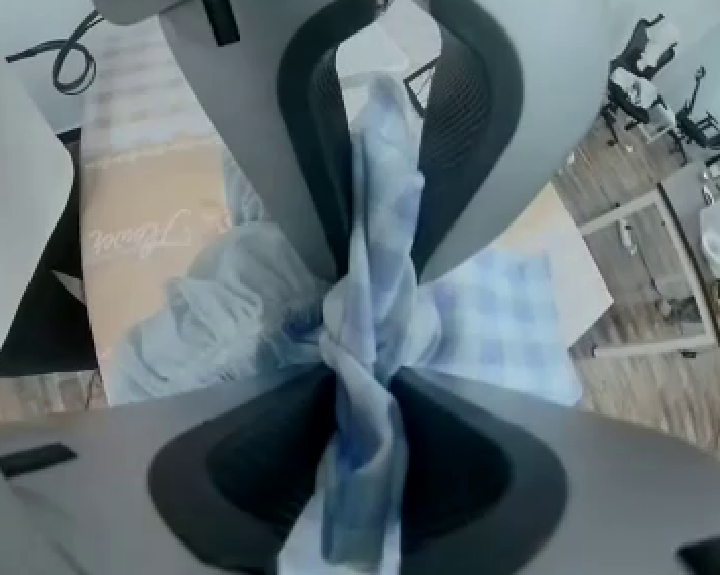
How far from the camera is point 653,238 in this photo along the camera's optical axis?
189.5 cm

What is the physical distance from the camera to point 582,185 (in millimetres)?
1771

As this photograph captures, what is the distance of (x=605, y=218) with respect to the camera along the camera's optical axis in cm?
117.1

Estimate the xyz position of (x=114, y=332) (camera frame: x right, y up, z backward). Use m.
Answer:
(-0.341, -0.081, -0.382)

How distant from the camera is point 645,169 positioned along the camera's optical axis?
2077 millimetres

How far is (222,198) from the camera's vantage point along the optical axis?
448 mm

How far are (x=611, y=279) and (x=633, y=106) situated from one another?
134.7cm

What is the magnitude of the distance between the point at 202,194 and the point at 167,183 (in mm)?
62

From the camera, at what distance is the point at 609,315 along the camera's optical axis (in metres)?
1.60

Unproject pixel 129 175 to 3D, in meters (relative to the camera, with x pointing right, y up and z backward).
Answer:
(-0.380, 0.160, -0.412)

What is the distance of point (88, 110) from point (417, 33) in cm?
82.6

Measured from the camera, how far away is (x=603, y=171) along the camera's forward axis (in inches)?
73.66

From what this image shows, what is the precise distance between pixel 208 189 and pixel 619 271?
91.79 inches

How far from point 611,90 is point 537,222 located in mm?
2254

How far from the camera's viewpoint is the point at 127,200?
40.8cm

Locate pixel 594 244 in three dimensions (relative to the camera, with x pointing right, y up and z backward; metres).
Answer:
(1.504, 0.197, -1.686)

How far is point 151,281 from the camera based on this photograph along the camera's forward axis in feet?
1.33
